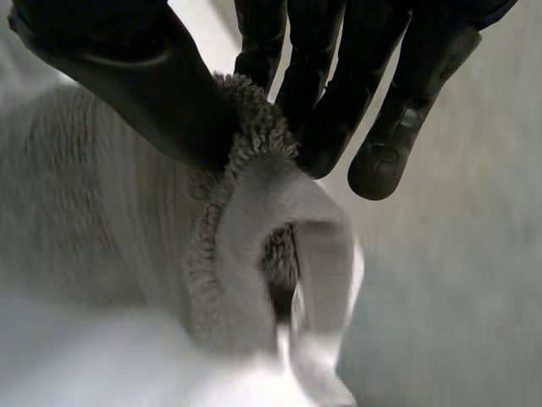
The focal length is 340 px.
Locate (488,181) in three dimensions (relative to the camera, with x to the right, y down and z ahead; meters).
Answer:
(0.368, -0.033, 0.553)

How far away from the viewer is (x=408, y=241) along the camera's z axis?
643 millimetres

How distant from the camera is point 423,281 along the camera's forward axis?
657mm

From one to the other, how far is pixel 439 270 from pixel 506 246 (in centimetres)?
11.8

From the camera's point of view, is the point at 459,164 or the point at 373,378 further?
the point at 373,378

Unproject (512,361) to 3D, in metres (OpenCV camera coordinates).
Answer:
(0.474, 0.312, 0.640)

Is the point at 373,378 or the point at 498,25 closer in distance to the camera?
the point at 498,25

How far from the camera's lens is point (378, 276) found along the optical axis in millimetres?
693

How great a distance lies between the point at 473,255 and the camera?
60.3 centimetres

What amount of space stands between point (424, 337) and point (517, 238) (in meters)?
0.276

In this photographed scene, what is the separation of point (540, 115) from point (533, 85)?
4.7cm

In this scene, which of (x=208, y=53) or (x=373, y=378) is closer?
(x=208, y=53)

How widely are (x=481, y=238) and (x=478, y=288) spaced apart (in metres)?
0.104

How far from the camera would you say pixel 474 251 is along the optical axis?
1.967 feet

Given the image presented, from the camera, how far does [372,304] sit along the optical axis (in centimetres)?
72.1

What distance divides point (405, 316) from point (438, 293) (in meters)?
0.089

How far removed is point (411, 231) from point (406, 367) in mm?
332

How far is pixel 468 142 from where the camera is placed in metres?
0.547

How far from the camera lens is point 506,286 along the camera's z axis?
59.8cm

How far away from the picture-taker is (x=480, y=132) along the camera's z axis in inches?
21.07

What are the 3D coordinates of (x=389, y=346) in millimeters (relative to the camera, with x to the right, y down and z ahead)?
(272, 324, 738)
